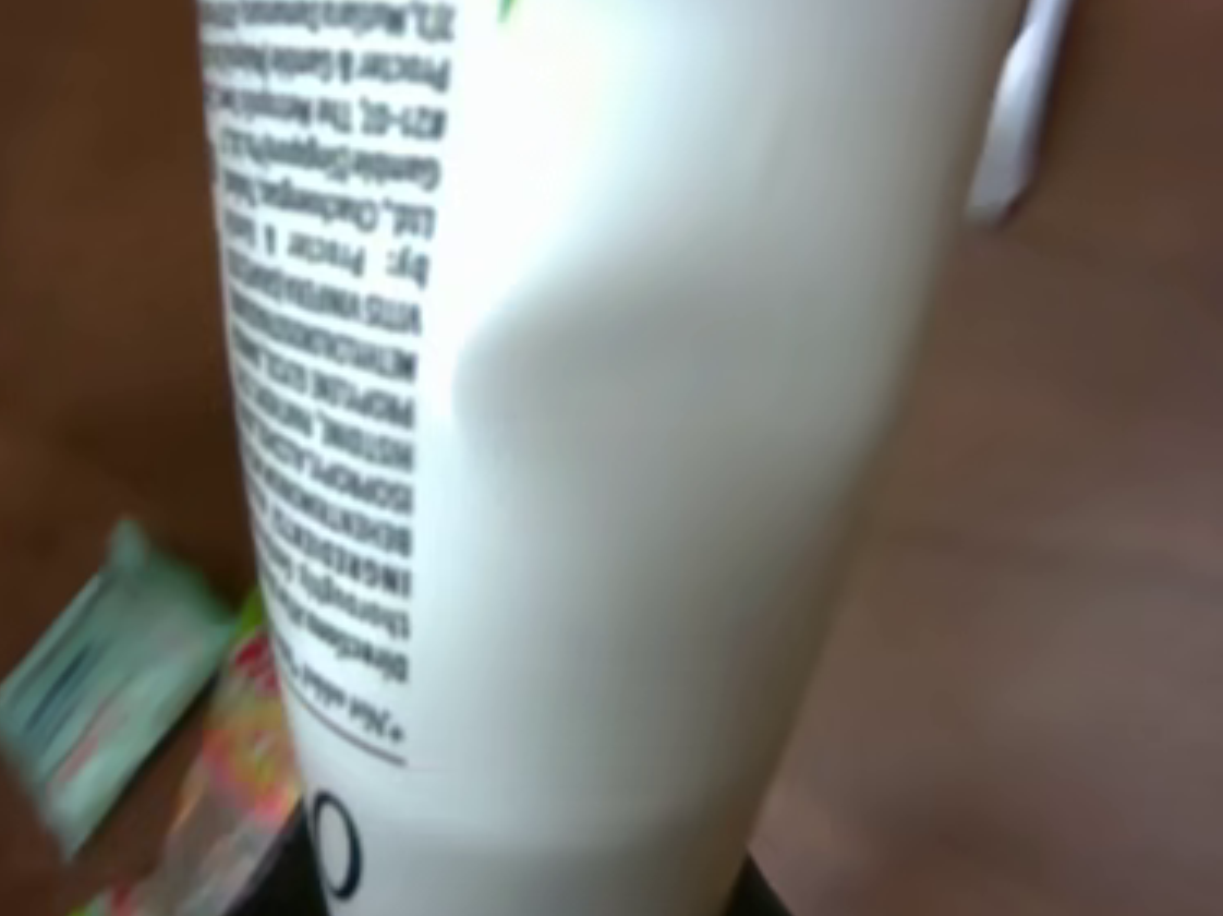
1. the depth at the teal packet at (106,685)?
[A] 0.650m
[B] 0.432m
B
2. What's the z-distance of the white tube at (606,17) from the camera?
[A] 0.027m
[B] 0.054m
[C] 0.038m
B
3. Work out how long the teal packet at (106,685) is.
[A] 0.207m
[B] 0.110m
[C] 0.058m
B
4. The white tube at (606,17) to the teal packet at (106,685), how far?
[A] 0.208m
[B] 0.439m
B
